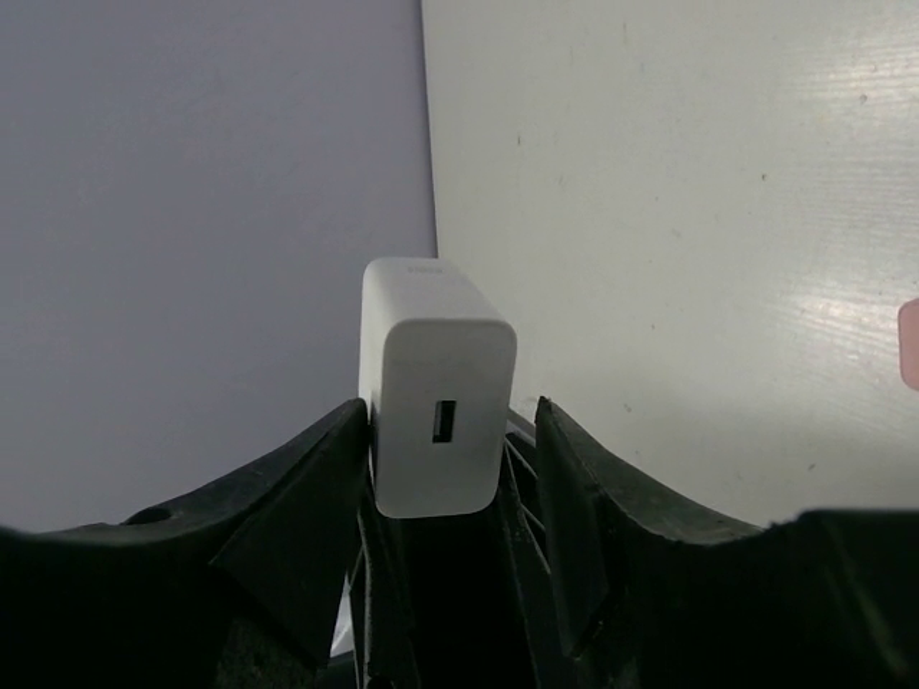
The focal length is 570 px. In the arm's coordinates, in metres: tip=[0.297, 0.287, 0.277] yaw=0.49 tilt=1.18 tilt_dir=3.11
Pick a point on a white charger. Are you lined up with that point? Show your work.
White charger: pixel (438, 350)
Where the gripper would land if lowered vertically: right of the picture
Error right in the picture ≈ 0.013 m (as if seen from straight overhead; perspective puts the point's pixel left of the landing spot)
Error up in the picture ≈ 0.024 m
Picture right, in the arm's axes = (cos(yaw), sin(yaw)) = (cos(0.49), sin(0.49)) = (0.882, 0.471)
Picture up, in the arm's axes = (-sin(yaw), cos(yaw)) = (-0.471, 0.882)
Move = error right × picture right + error up × picture up = 0.013 × (0.882, 0.471) + 0.024 × (-0.471, 0.882) = (0.000, 0.027) m
Target = tip + move = (0.297, 0.287) + (0.000, 0.027) = (0.297, 0.314) m
Length of the move = √(0.000² + 0.027²) = 0.027 m
Lined up (within 0.02 m)? 0.027 ≥ 0.02, so no
